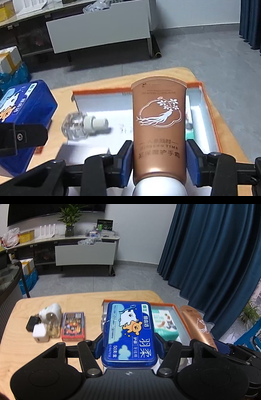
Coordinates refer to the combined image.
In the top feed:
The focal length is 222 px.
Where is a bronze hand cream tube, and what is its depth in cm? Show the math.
Position in the image: (159, 130)
Opposite edges: (133, 141), (185, 141)
Span in pixels = 185 - 133 = 52 px
Actual span ~ 3.2 cm
Distance = focal length * actual span / span in pixels = 222 * 3.2 / 52 = 13.7 cm
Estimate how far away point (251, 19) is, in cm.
143.0
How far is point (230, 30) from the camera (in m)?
1.76
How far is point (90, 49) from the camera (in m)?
1.68
